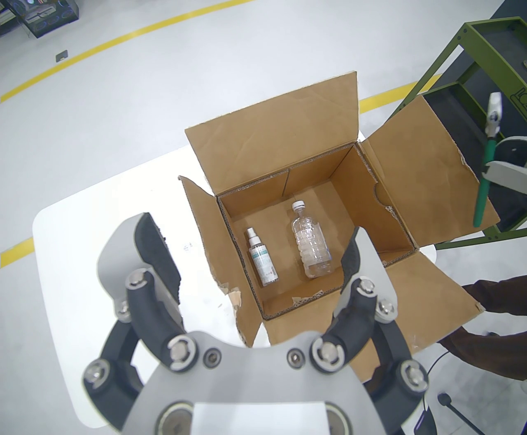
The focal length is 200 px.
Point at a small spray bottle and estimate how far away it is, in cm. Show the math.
Pixel: (260, 257)
Edge pixels: (249, 227), (271, 282)
Size in the image = sqrt((271 - 249)^2 + (282 - 227)^2) = 59 px
Actual size: about 14.0 cm
Depth = focal length * actual size / size in the image = 200 * 14.0 / 59 = 47.5 cm
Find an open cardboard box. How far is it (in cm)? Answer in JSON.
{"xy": [287, 135], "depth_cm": 34.9}
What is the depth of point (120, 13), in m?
1.567
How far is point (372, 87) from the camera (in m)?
1.363
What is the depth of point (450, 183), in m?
0.292
